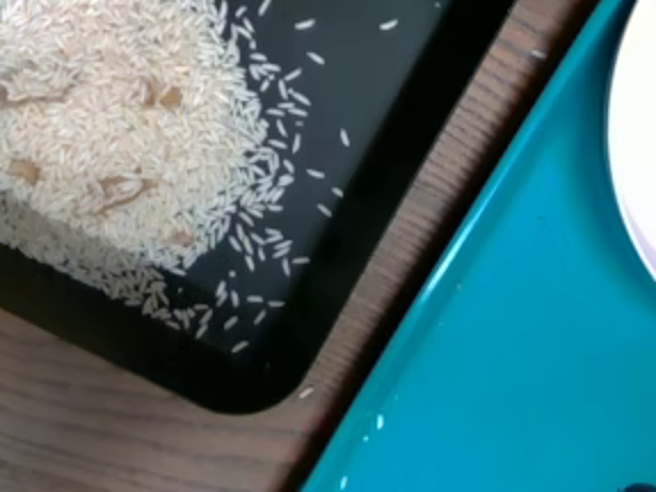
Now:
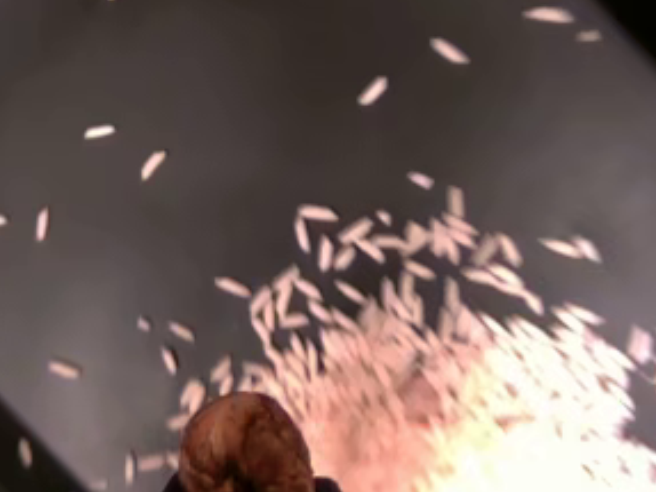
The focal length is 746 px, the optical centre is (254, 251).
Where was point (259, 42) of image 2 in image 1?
out of view
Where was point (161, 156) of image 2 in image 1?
out of view
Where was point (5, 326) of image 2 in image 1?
out of view
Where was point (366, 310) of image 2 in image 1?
out of view
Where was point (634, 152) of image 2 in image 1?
out of view
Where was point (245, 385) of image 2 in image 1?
out of view
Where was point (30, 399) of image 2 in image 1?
out of view
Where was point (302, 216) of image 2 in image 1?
out of view
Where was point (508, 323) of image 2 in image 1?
out of view
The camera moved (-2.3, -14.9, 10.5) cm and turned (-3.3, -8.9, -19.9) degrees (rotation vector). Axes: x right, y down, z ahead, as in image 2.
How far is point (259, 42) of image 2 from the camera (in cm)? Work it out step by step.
Match in image 1: out of view, so can't triangulate
Depth ≈ 14.4 cm
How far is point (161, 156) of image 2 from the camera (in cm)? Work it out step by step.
Match in image 1: out of view, so can't triangulate
Depth ≈ 15.2 cm
